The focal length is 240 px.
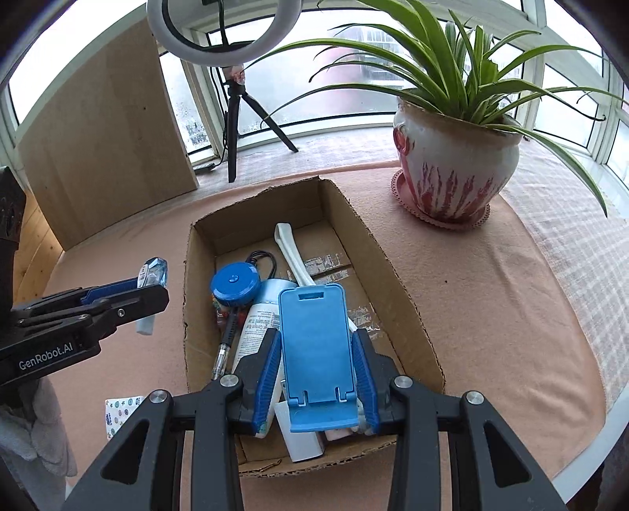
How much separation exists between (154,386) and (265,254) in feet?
0.676

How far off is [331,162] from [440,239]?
243 mm

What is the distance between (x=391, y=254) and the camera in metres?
0.266

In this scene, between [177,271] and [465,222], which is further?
[177,271]

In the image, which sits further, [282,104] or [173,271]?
[282,104]

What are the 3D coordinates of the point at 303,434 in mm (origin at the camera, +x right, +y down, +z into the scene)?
(-8, 110, 139)

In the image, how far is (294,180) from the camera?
1.236 ft

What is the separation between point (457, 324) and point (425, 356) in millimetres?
88

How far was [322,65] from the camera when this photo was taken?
1.259 feet

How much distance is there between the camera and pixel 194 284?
21.5 cm

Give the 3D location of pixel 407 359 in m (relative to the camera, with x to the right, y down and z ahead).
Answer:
(0.073, 0.069, 0.175)

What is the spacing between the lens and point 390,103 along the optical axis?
464mm

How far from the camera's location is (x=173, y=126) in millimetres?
329

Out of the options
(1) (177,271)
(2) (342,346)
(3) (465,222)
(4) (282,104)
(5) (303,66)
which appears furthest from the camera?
(4) (282,104)

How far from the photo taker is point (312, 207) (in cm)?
28.7

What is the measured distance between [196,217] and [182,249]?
0.235 feet

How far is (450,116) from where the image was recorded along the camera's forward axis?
0.581ft

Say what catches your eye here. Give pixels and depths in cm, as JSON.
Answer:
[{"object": "tripod", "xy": [235, 130], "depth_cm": 36.2}, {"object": "blue phone stand", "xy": [314, 346], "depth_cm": 11.8}, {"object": "potted plant", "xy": [451, 173], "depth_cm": 19.9}, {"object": "pen", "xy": [223, 346], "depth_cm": 18.6}, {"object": "cardboard box", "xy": [198, 298], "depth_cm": 21.3}, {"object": "blue round tape measure", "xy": [233, 284], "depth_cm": 22.0}]
